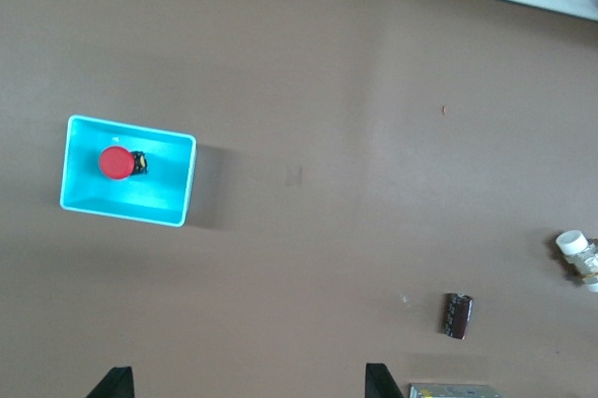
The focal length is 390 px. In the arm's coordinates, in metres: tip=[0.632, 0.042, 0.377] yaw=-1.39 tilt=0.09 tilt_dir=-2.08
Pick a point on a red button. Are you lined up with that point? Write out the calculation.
Red button: at (116, 163)
Where the gripper would land: (250, 230)
Error right in the image ≈ -0.153 m
Error up in the image ≈ 0.094 m
Image right, in the arm's axes = (cos(yaw), sin(yaw)) = (cos(-1.39), sin(-1.39)) = (0.180, -0.984)
Image up, in the arm's axes = (-sin(yaw), cos(yaw)) = (0.984, 0.180)
Move = error right × image right + error up × image up = -0.153 × (0.180, -0.984) + 0.094 × (0.984, 0.180) = (0.065, 0.167) m
Goal = tip + move = (0.632, 0.042) + (0.065, 0.167) = (0.697, 0.209) m
Distance to move = √(0.065² + 0.167²) = 0.179 m
Lined up (within 0.02 m)? 0.179 ≥ 0.02, so no
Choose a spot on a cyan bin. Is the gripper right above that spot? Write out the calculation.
Cyan bin: at (170, 173)
Where the gripper would land: (250, 230)
Error right in the image ≈ -0.105 m
Error up in the image ≈ 0.080 m
Image right, in the arm's axes = (cos(yaw), sin(yaw)) = (cos(-1.39), sin(-1.39)) = (0.180, -0.984)
Image up, in the arm's axes = (-sin(yaw), cos(yaw)) = (0.984, 0.180)
Move = error right × image right + error up × image up = -0.105 × (0.180, -0.984) + 0.080 × (0.984, 0.180) = (0.060, 0.118) m
Goal = tip + move = (0.632, 0.042) + (0.060, 0.118) = (0.692, 0.160) m
Distance to move = √(0.060² + 0.118²) = 0.132 m
Lined up (within 0.02 m)? 0.132 ≥ 0.02, so no
